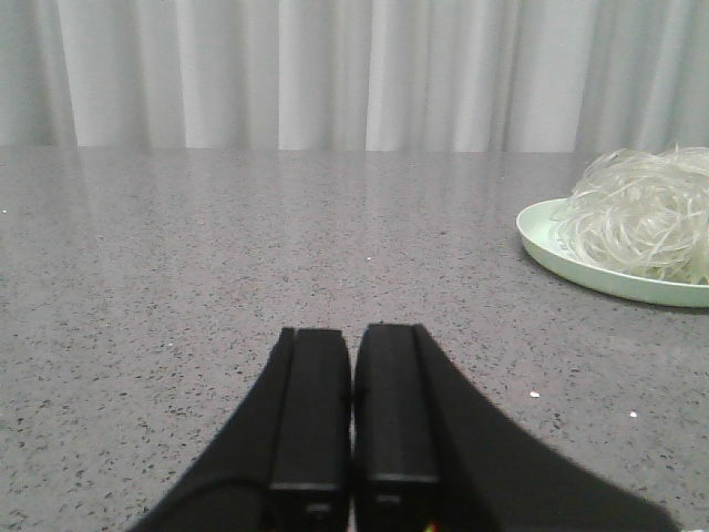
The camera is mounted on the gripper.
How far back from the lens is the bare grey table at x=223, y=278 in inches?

It's 14.9 in away.

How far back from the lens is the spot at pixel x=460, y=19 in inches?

It's 28.9 in away.

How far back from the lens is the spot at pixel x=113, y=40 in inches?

It's 29.4 in away.

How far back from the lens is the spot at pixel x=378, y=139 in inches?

It's 30.7 in away.

